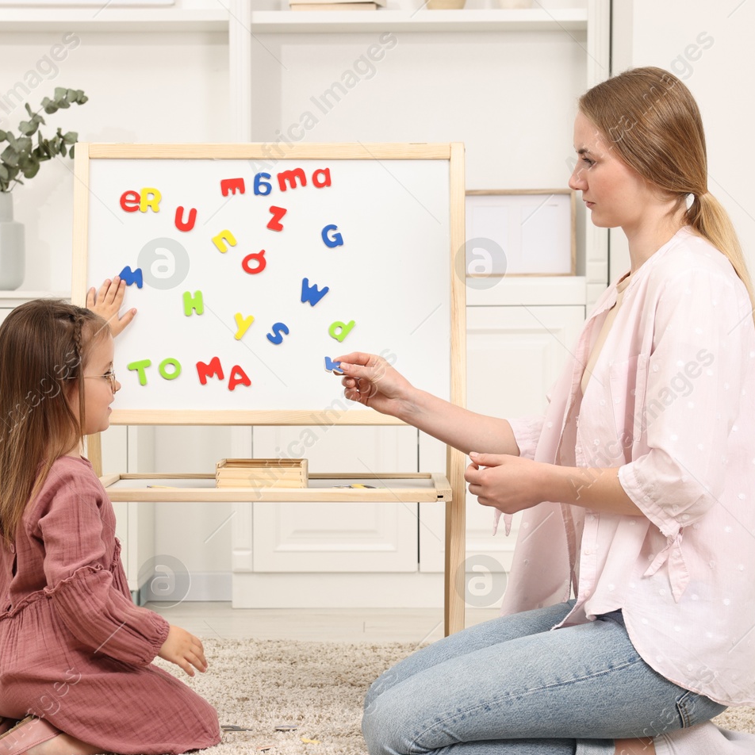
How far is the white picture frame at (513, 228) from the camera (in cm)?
294.7
